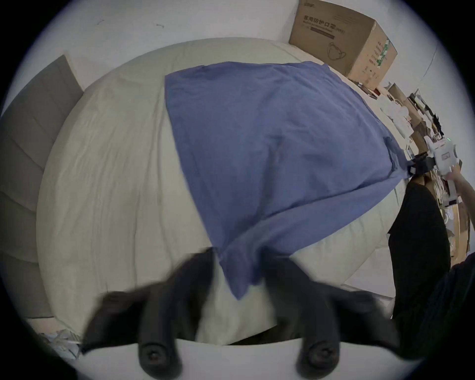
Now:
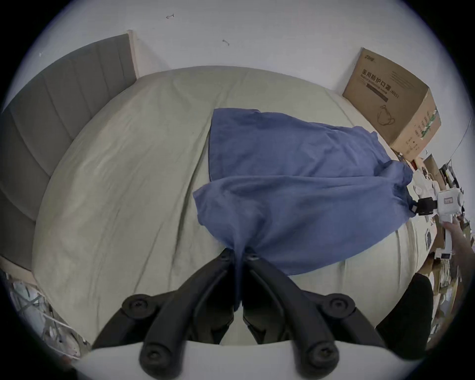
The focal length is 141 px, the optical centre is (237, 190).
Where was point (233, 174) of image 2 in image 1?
[195, 115]
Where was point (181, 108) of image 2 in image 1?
[134, 90]
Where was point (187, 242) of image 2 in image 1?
[170, 181]
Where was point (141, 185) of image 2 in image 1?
[115, 157]
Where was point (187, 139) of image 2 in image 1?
[147, 107]
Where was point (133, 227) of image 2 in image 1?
[118, 194]
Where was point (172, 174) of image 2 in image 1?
[140, 136]
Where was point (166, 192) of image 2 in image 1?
[139, 151]
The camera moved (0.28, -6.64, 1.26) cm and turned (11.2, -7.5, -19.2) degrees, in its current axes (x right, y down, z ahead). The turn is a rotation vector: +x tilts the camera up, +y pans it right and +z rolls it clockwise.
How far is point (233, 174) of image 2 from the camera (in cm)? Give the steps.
Same point in image 1: (195, 115)
Lens distortion: too large to triangulate
Depth by eye ≈ 21.3 cm
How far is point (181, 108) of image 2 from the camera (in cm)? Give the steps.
Same point in image 1: (134, 90)
Lens distortion: too large to triangulate
Depth by eye ≈ 30.9 cm
